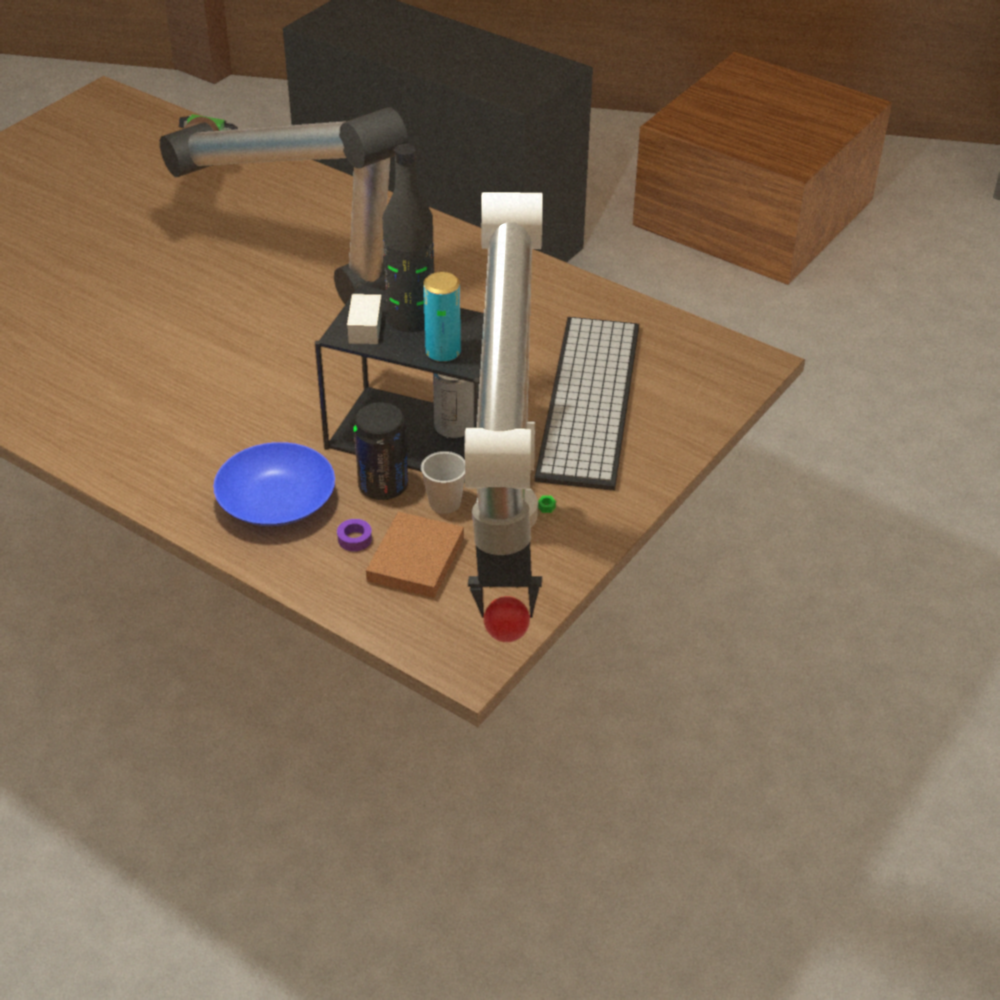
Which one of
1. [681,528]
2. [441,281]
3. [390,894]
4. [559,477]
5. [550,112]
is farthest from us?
[550,112]

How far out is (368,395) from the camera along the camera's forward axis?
2.688 meters

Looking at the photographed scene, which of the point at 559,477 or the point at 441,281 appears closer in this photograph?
the point at 441,281

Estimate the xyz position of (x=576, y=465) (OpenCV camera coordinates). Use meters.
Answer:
(0.123, -0.055, 2.548)

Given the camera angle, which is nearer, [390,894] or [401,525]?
[401,525]

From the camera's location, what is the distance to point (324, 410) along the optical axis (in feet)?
8.331

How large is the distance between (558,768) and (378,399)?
0.862 meters

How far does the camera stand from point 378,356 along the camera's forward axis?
95.53 inches

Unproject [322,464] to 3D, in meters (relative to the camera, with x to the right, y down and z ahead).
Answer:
(-0.282, -0.056, 2.525)

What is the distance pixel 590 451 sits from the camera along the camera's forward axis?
257.4cm

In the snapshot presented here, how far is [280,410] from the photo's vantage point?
2.669m

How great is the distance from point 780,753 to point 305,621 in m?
1.191

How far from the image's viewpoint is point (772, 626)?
11.030ft

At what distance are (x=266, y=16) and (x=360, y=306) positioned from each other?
2.786 meters

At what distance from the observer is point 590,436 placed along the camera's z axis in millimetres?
2601

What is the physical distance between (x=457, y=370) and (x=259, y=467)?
0.379m

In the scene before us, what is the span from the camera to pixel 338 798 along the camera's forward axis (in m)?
3.029
